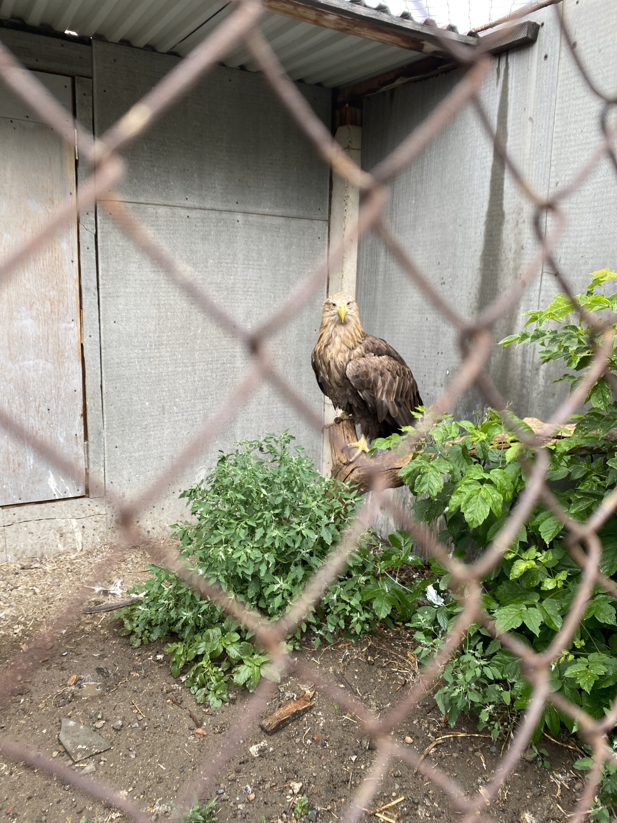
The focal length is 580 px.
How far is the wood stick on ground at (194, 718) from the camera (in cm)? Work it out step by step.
Edge pixels: (190, 710), (200, 728)
Real size ~ 8.3 cm
Size in pixels = sqrt((200 - 190)**2 + (728 - 710)**2) = 21 px
Depth = focal length * real size / size in pixels = 580 * 8.3 / 21 = 229.2 cm
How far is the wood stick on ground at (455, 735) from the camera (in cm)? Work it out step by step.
Edge pixels: (420, 758), (490, 735)
Real size ~ 28.1 cm
Size in pixels = sqrt((490 - 420)**2 + (758 - 735)**2) = 74 px
Depth = focal length * real size / size in pixels = 580 * 28.1 / 74 = 220.2 cm
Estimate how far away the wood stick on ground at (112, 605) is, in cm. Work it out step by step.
Edge pixels: (82, 612), (143, 597)
Real size ~ 33.8 cm
Size in pixels = sqrt((143 - 82)**2 + (612 - 597)**2) = 63 px
Depth = focal length * real size / size in pixels = 580 * 33.8 / 63 = 311.2 cm
